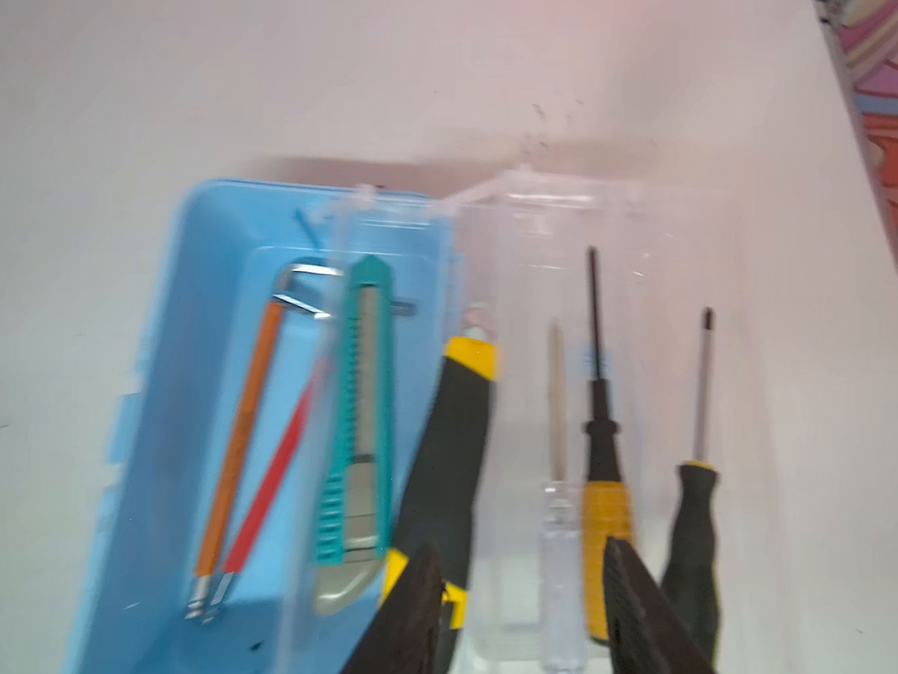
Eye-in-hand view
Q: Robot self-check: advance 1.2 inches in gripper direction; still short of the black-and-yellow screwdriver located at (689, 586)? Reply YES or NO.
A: YES
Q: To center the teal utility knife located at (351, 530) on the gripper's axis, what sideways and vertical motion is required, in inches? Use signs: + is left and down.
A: 2.9, 3.5
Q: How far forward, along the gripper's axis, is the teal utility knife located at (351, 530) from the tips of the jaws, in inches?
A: 3.1
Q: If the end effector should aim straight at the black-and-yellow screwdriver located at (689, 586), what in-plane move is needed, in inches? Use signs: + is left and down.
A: -2.8, 3.4
